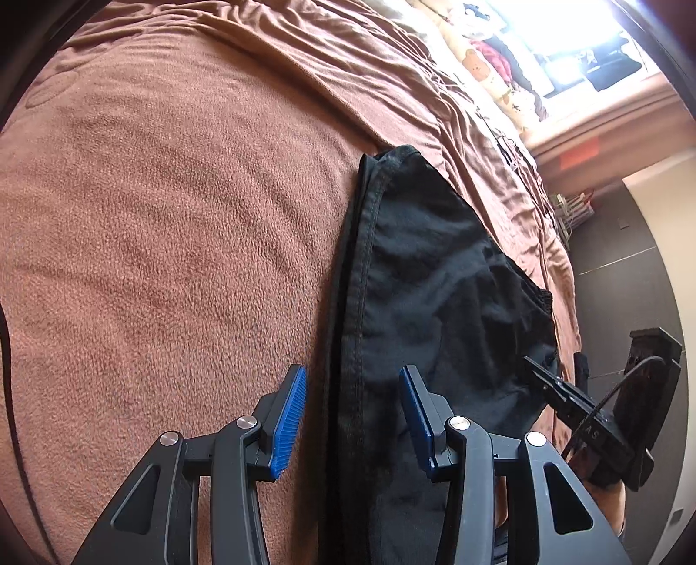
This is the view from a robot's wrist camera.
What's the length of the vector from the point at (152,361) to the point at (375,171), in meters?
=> Straight line: 0.175 meters.
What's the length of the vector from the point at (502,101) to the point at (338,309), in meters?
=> Straight line: 1.704 meters.
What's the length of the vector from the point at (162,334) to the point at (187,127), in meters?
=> Straight line: 0.118 meters.
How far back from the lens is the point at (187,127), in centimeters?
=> Estimated at 10.9 centimeters.
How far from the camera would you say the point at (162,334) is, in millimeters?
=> 84 millimeters from the camera.
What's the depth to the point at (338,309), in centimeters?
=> The depth is 13.2 centimeters.
